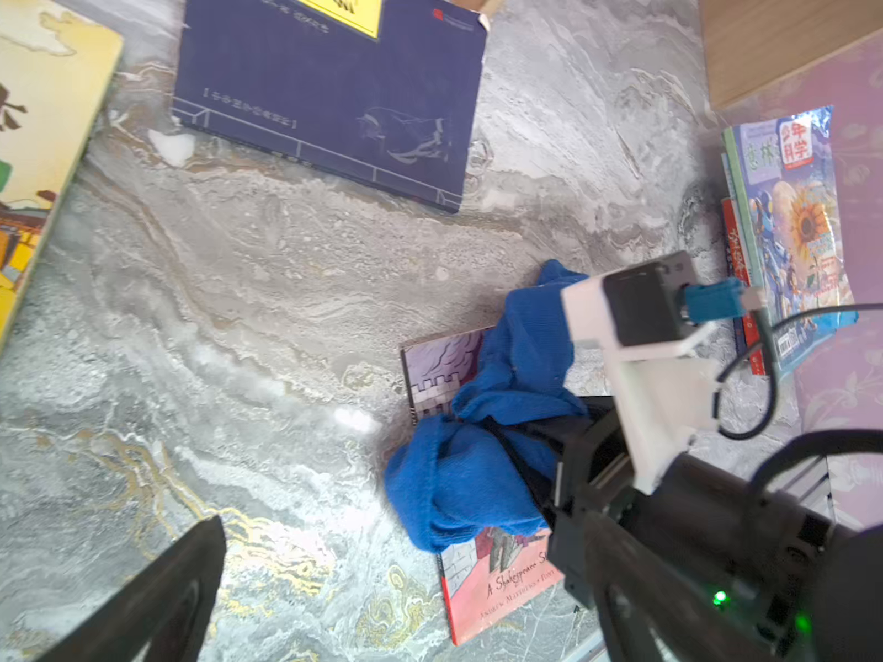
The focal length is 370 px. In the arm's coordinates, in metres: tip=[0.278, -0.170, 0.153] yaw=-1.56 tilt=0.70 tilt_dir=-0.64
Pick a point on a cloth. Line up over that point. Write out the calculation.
Cloth: at (468, 476)
Going straight down, the gripper lands at: (295, 432)
Offset right in the image ≈ 0.095 m
Offset up in the image ≈ -0.026 m
Image right, in the arm's axes = (cos(yaw), sin(yaw)) = (cos(-1.56), sin(-1.56)) = (0.011, -1.000)
Image up, in the arm's axes = (-sin(yaw), cos(yaw)) = (1.000, 0.011)
Move = offset right × image right + offset up × image up = 0.095 × (0.011, -1.000) + (-0.026) × (1.000, 0.011) = (-0.025, -0.095) m
Goal = tip + move = (0.278, -0.170) + (-0.025, -0.095) = (0.253, -0.265) m
Distance to move = √((-0.025)² + (-0.095)²) = 0.098 m
Already lined up (within 0.02 m)? 0.098 ≥ 0.02, so no
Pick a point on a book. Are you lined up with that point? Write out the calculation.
Book: at (502, 574)
Going straight down, the gripper lands at: (295, 432)
Offset right in the image ≈ 0.155 m
Offset up in the image ≈ -0.113 m
Image right, in the arm's axes = (cos(yaw), sin(yaw)) = (cos(-1.56), sin(-1.56)) = (0.011, -1.000)
Image up, in the arm's axes = (-sin(yaw), cos(yaw)) = (1.000, 0.011)
Move = offset right × image right + offset up × image up = 0.155 × (0.011, -1.000) + (-0.113) × (1.000, 0.011) = (-0.111, -0.156) m
Goal = tip + move = (0.278, -0.170) + (-0.111, -0.156) = (0.167, -0.326) m
Distance to move = √((-0.111)² + (-0.156)²) = 0.191 m
Lined up (within 0.02 m)? 0.191 ≥ 0.02, so no
